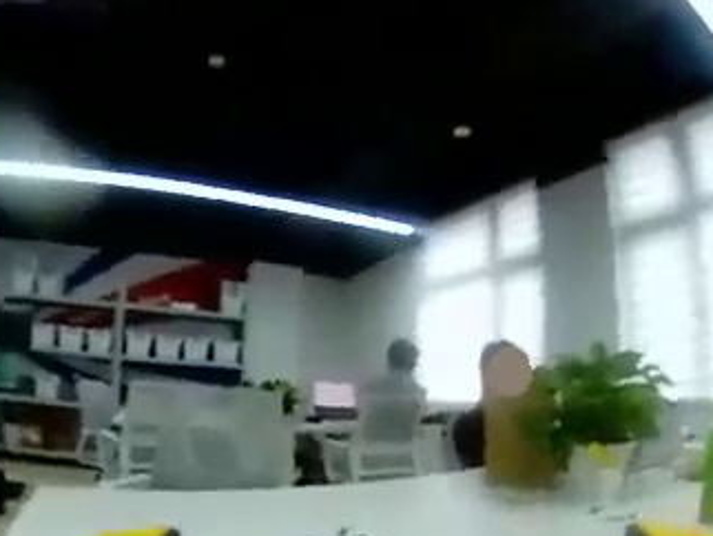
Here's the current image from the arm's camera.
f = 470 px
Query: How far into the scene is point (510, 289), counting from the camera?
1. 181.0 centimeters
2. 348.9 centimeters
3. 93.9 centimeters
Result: 2
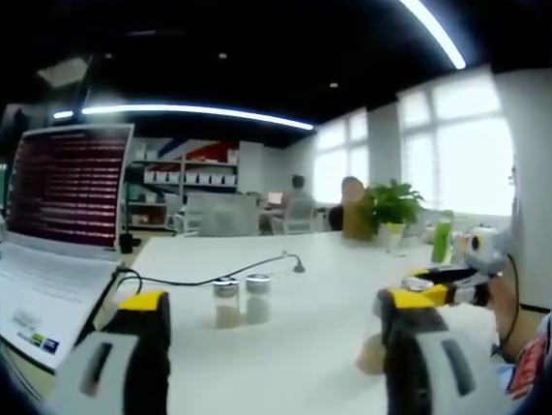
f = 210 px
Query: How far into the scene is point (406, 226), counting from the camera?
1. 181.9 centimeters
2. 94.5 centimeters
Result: 2
